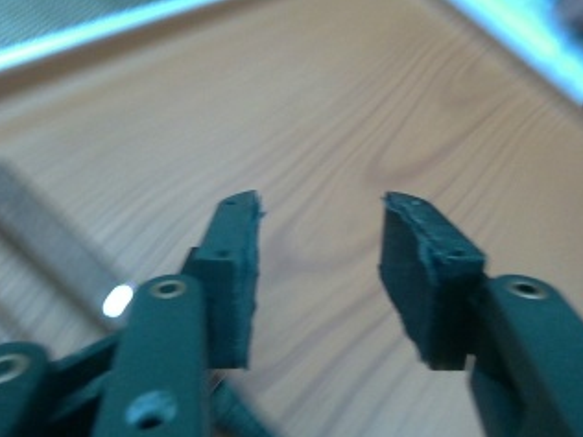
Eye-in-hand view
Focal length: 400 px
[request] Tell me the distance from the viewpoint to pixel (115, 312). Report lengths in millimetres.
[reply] 115 millimetres
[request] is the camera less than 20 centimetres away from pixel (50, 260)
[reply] Yes
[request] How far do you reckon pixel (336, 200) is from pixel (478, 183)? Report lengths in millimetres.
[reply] 95 millimetres
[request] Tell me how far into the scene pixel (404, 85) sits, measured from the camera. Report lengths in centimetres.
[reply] 24.7 centimetres
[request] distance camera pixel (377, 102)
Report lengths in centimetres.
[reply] 22.9 centimetres
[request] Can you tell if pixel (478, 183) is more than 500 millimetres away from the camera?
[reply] No
